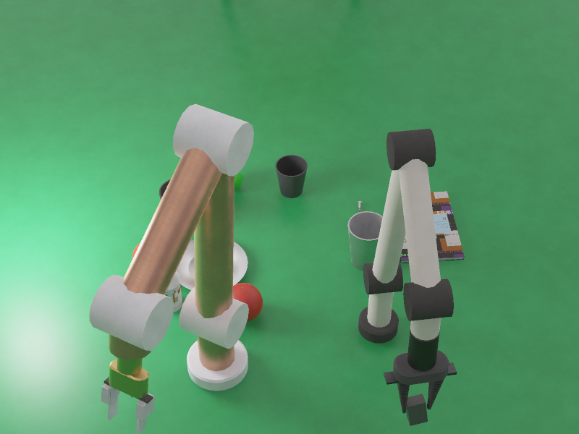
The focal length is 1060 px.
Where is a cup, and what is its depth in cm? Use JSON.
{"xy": [363, 237], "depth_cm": 234.7}
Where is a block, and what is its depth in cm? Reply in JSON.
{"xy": [416, 409], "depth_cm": 187.7}
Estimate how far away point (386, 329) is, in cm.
217.6
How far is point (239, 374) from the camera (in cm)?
210.3
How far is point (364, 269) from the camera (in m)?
2.111
